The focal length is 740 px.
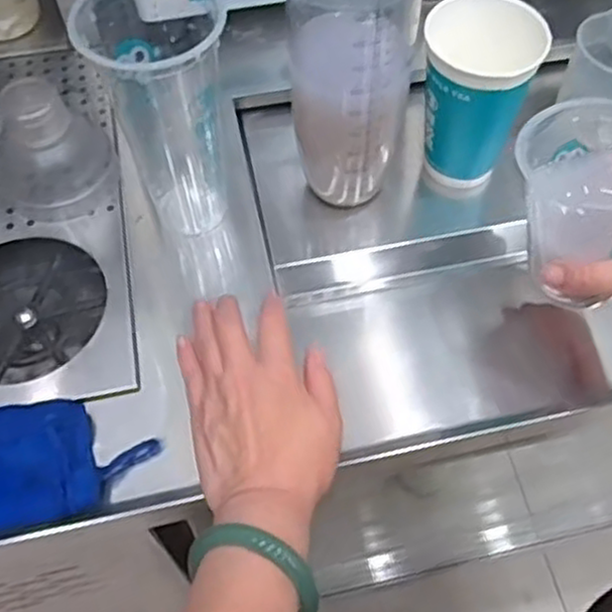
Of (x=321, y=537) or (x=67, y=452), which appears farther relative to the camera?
(x=321, y=537)

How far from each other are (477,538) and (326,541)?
0.789 feet

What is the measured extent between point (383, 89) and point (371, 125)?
0.028 m

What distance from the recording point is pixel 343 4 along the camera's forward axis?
41.7 centimetres

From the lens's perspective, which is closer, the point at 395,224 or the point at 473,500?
the point at 395,224

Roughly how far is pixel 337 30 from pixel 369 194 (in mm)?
189

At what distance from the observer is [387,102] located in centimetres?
49.9

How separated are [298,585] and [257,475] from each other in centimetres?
6.8

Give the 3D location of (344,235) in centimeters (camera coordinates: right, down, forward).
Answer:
(3.4, -6.3, 64.5)

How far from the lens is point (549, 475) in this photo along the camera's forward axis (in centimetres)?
116.8

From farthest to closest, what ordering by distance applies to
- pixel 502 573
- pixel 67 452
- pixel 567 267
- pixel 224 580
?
pixel 502 573 → pixel 67 452 → pixel 567 267 → pixel 224 580

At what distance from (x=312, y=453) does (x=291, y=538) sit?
2.12 inches

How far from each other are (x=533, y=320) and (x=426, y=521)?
28.79 inches

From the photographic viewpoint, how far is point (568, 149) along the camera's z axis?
0.430 meters

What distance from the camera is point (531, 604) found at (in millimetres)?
1102

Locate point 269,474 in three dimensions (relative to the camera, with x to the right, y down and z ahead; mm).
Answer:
(-20, 93, 420)

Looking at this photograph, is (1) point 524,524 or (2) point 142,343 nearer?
(2) point 142,343

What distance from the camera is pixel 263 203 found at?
2.193ft

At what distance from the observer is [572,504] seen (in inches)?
45.29

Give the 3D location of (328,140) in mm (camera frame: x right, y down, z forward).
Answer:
(16, -122, 534)

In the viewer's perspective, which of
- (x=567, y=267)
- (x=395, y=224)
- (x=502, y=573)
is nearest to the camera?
(x=567, y=267)

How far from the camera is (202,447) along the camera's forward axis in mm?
441

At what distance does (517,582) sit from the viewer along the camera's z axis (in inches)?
43.76
